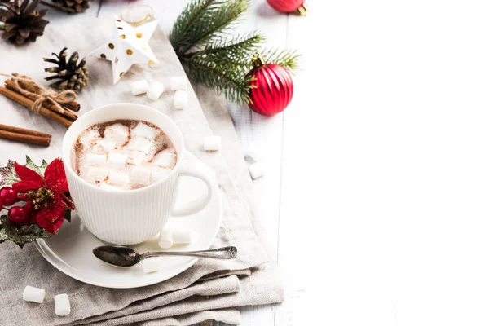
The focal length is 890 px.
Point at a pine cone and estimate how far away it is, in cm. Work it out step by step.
Position in the image: (68, 72)
Opposite edges: (44, 58), (85, 85)
Apparent size = √((85 − 44)² + (85 − 58)²) = 49 px
Real size ≈ 4.8 cm
Distance from the camera = focal length × real size ÷ apparent size = 890 × 4.8 ÷ 49 = 87.2 cm
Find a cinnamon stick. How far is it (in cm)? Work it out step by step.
Position in the image: (31, 97)
Opposite edges: (6, 80), (76, 119)
Apparent size = √((76 − 6)² + (119 − 80)²) = 80 px
Real size ≈ 7.5 cm
Distance from the camera = focal length × real size ÷ apparent size = 890 × 7.5 ÷ 80 = 83.4 cm
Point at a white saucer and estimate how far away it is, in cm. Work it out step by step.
Position in the image: (111, 276)
Opposite edges: (55, 266), (220, 218)
Apparent size = √((220 − 55)² + (266 − 218)²) = 172 px
Real size ≈ 13.5 cm
Distance from the camera = focal length × real size ÷ apparent size = 890 × 13.5 ÷ 172 = 69.9 cm
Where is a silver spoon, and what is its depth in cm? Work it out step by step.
Position in the image: (134, 257)
Opposite edges: (95, 255), (237, 252)
Apparent size = √((237 − 95)² + (255 − 252)²) = 142 px
Real size ≈ 11.0 cm
Distance from the camera = focal length × real size ÷ apparent size = 890 × 11.0 ÷ 142 = 68.9 cm
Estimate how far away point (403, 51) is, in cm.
102.8
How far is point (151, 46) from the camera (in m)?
0.92
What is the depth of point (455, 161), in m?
0.91
